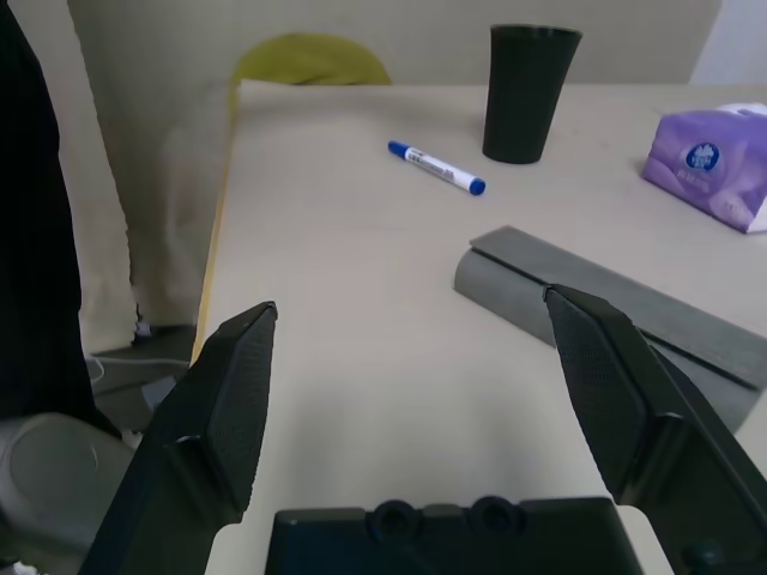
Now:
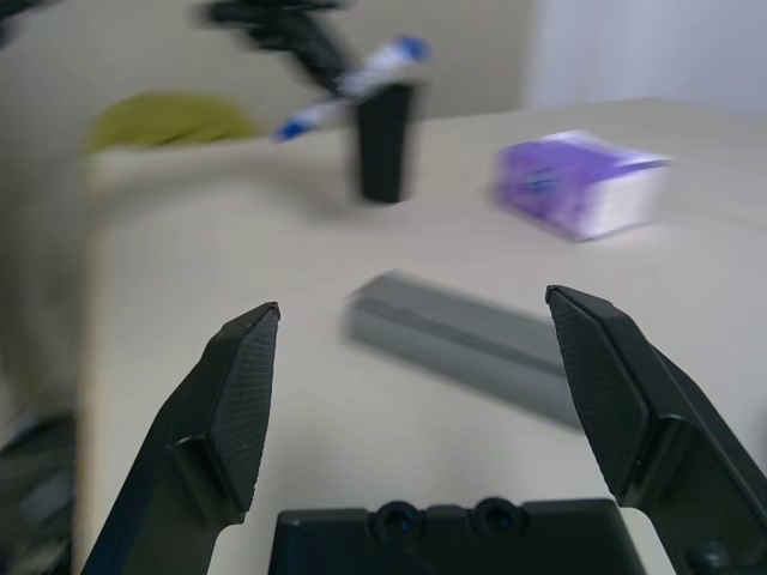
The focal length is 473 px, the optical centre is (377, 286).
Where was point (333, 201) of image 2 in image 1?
[462, 154]
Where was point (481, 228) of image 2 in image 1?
[621, 201]
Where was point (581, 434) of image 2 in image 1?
hidden
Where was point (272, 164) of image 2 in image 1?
[404, 111]
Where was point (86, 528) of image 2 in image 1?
hidden
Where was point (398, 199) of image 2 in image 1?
[532, 159]
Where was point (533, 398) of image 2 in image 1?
hidden
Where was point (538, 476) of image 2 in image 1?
hidden
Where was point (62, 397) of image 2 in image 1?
[183, 309]
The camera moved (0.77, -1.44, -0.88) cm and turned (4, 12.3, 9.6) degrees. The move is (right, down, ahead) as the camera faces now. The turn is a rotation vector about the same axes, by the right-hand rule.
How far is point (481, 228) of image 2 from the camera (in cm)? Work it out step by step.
Same point in image 1: (621, 201)
Lens distortion: small
Without the rotation = (621, 201) rotated by (-4, -12.3, -9.6) degrees = (489, 212)
Parallax in y = 212 - 228 = -16 px
Pixels from centre = 212 - 286 = -74 px
Depth = (focal length * move down - pixels from centre * move ahead) / parallax = (473 * (-1.44) - (-74) * (-0.88)) / (-16) = (-681.12 - 65.12) / (-16) = -746.24 / (-16) = 46.6 cm
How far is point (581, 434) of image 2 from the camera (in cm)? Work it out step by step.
Same point in image 1: hidden, so can't triangulate
Depth by eye ~ 25.1 cm
